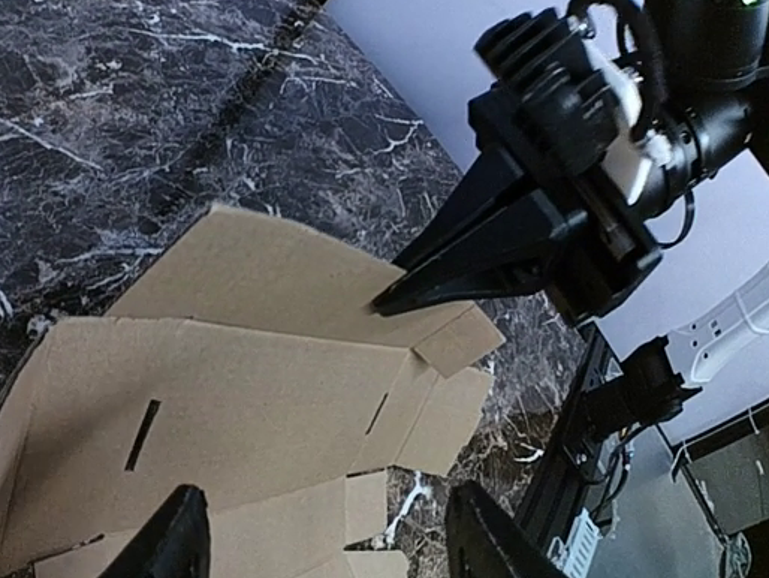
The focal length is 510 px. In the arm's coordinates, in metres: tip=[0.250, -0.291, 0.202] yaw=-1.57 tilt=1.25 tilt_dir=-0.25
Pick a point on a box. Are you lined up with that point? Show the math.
Box: pixel (283, 393)
Spot straight below the gripper: (107, 558)
Gap right in the picture ≈ 0.039 m
Gap up in the picture ≈ 0.072 m
Picture right, in the arm's axes = (cos(yaw), sin(yaw)) = (cos(-1.57), sin(-1.57)) = (0.001, -1.000)
Picture up, in the arm's axes = (-sin(yaw), cos(yaw)) = (1.000, 0.001)
Move = gap right × picture right + gap up × picture up = 0.039 × (0.001, -1.000) + 0.072 × (1.000, 0.001) = (0.072, -0.039) m
Goal = tip + move = (0.250, -0.291) + (0.072, -0.039) = (0.322, -0.330) m
Length of the move = √(0.072² + (-0.039)²) = 0.082 m
Lined up (within 0.02 m)? 0.082 ≥ 0.02, so no
